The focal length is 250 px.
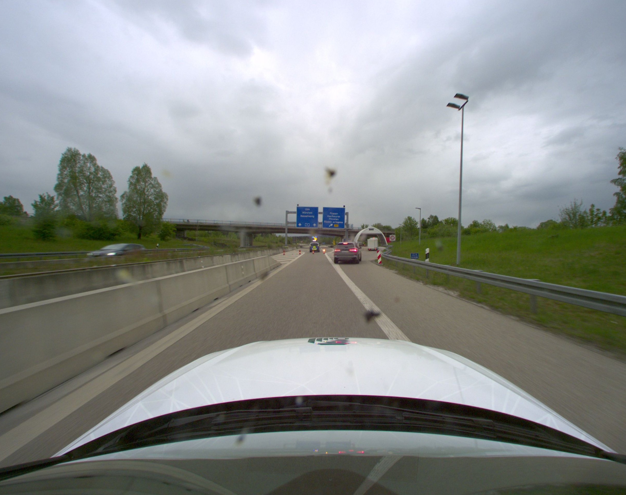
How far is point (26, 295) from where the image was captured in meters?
6.19

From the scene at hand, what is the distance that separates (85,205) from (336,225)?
148ft

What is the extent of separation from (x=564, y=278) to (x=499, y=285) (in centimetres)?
500

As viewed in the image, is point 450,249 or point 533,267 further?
point 450,249

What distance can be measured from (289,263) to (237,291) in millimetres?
11937

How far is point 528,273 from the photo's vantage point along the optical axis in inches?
399

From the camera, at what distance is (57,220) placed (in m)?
31.5

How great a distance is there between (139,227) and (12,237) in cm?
2100

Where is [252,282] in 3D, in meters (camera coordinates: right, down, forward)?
(-2.44, 1.42, 10.49)

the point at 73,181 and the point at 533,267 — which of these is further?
the point at 73,181

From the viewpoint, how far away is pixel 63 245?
1205 inches

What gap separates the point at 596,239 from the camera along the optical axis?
1281 cm

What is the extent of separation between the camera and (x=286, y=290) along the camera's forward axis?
8.44 m

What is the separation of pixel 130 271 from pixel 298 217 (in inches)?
2025

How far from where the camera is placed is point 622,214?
91.5 feet

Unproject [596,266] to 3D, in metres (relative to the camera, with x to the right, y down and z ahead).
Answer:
(10.88, 0.71, 9.06)

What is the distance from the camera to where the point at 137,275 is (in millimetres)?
9750

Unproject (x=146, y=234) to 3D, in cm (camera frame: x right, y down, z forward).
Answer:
(-3796, -306, 5948)

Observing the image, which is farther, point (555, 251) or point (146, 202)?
point (146, 202)

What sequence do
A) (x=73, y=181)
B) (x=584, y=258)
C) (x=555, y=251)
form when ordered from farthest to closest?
(x=73, y=181)
(x=555, y=251)
(x=584, y=258)

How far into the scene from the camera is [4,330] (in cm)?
255

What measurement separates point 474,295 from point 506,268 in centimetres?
724

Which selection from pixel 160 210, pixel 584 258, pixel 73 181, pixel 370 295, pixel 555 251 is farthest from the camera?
pixel 160 210
